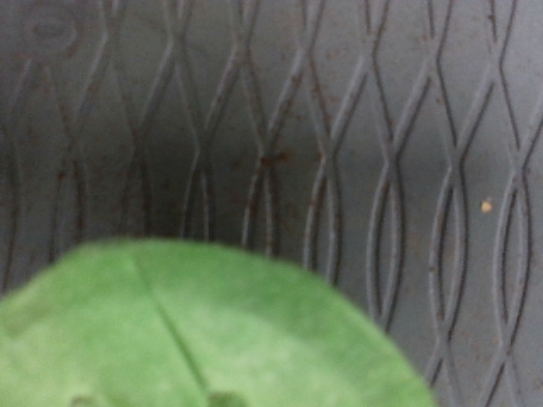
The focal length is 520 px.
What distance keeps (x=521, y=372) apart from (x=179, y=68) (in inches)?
2.83

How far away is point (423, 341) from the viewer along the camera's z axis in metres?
0.083

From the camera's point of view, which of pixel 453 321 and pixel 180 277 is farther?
pixel 453 321

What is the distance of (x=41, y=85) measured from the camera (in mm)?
80

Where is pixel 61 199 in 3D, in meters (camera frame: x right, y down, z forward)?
(-0.034, -0.001, 0.080)

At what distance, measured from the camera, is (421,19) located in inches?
3.19

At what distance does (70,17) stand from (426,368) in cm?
7.8

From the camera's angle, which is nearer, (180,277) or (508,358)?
(180,277)

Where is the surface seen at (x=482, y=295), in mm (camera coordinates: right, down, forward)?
(32, 15, 83)

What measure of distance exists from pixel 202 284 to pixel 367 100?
4.8cm

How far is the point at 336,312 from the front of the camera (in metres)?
0.046

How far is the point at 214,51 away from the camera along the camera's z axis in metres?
0.080

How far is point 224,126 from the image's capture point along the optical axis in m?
0.081

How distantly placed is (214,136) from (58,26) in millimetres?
29

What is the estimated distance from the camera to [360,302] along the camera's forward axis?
8.3 centimetres

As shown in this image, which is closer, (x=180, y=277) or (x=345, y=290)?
(x=180, y=277)

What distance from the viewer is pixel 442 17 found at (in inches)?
3.19

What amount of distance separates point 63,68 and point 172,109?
0.017 metres

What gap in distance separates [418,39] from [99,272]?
0.061 m

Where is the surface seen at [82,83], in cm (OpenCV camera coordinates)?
(-3.0, -1.8, 8.0)

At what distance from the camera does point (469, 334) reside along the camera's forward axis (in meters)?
0.083
